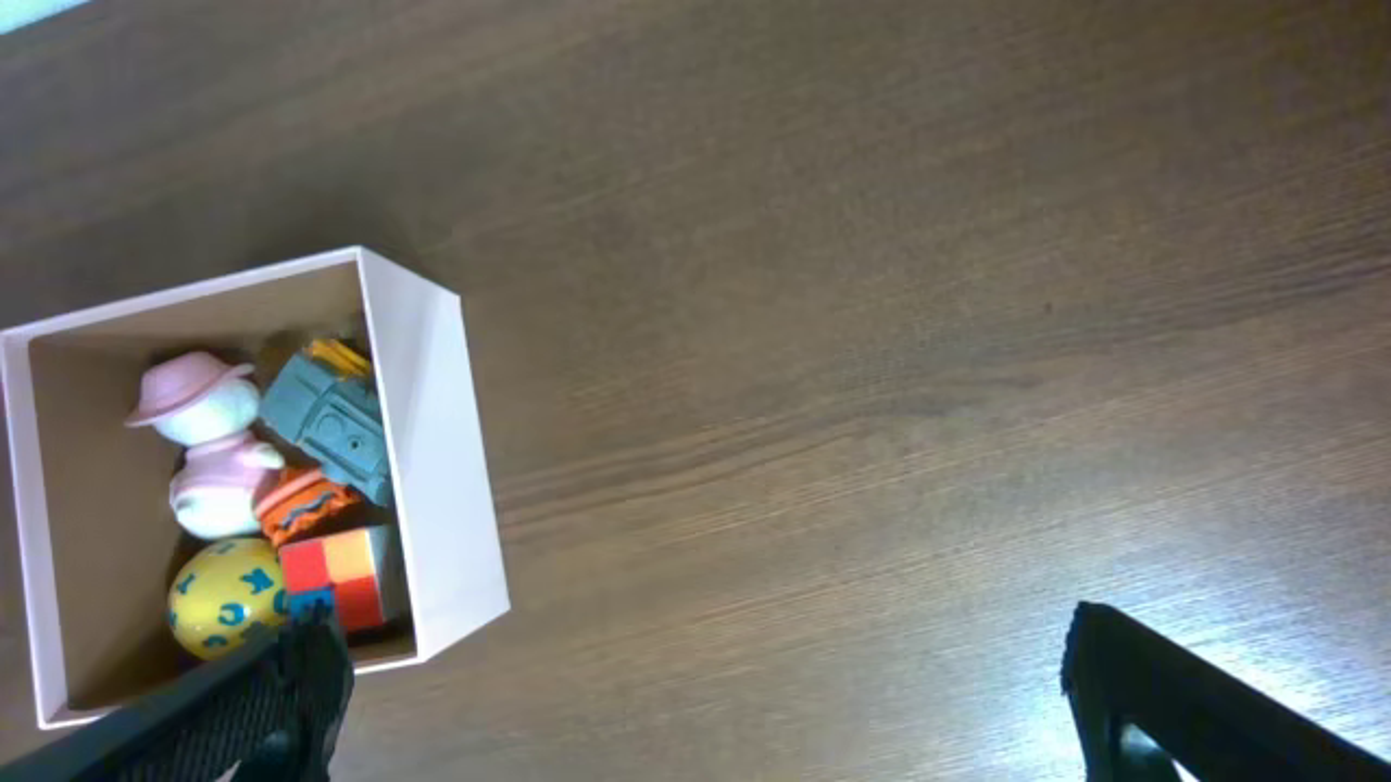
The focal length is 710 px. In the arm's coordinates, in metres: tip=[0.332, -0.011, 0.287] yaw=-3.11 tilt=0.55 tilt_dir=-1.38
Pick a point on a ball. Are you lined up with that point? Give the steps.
Ball: at (229, 600)
Where the gripper would land: (745, 511)
Gap right in the image: about -0.259 m
Gap up in the image: about -0.044 m
Image right, in the arm's axes = (cos(yaw), sin(yaw)) = (cos(-3.11), sin(-3.11)) = (-1.000, -0.032)
Image up, in the arm's axes = (-sin(yaw), cos(yaw)) = (0.032, -1.000)
Move = gap right * image right + gap up * image up = -0.259 * (-1.000, -0.032) + (-0.044) * (0.032, -1.000) = (0.258, 0.052) m
Goal = tip + move = (0.332, -0.011) + (0.258, 0.052) = (0.590, 0.041) m
Length of the move = sqrt(0.258^2 + 0.052^2) = 0.263 m
Lined up (within 0.02 m)? 0.263 >= 0.02, so no
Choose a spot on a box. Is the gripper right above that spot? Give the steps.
Box: at (103, 544)
Where the gripper would land: (745, 511)
Gap right in the image: about -0.329 m
Gap up in the image: about -0.017 m
Image right, in the arm's axes = (cos(yaw), sin(yaw)) = (cos(-3.11), sin(-3.11)) = (-1.000, -0.032)
Image up, in the arm's axes = (-sin(yaw), cos(yaw)) = (0.032, -1.000)
Move = gap right * image right + gap up * image up = -0.329 * (-1.000, -0.032) + (-0.017) * (0.032, -1.000) = (0.328, 0.028) m
Goal = tip + move = (0.332, -0.011) + (0.328, 0.028) = (0.660, 0.017) m
Length of the move = sqrt(0.328^2 + 0.028^2) = 0.329 m
Lined up (within 0.02 m)? 0.329 >= 0.02, so no
